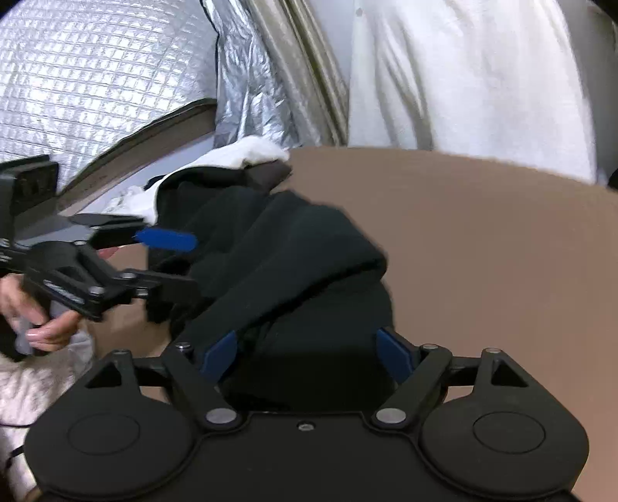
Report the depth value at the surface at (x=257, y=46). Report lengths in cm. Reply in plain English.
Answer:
The surface at (x=257, y=46) has a depth from the camera of 102.8 cm.
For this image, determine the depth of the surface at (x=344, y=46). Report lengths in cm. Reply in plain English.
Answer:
In this image, the depth of the surface at (x=344, y=46) is roughly 105.1 cm.
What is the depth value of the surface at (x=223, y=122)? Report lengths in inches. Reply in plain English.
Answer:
In camera coordinates, the surface at (x=223, y=122) has a depth of 47.1 in.
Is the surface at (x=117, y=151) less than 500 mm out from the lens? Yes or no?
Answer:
No.
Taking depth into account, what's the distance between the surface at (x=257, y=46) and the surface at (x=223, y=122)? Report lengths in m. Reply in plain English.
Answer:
Going straight from the surface at (x=257, y=46) to the surface at (x=223, y=122) covers 0.402 m.
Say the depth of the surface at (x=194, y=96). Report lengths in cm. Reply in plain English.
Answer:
Relative to the camera, the surface at (x=194, y=96) sits at a depth of 109.3 cm.
